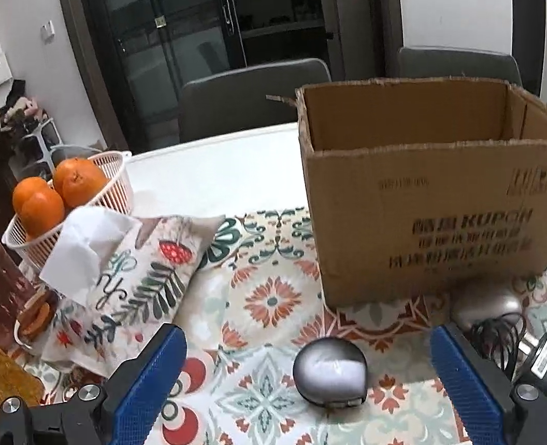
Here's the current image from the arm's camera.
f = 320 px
In the comparison between point (430, 3) and point (225, 121), the closer to the camera is point (225, 121).
Of point (481, 176) and point (260, 114), the shallower in depth is point (481, 176).
Between point (81, 228) and point (98, 128), the one more in the foreground is point (81, 228).
Between point (225, 121) and point (260, 114), the distance is 3.2 inches.
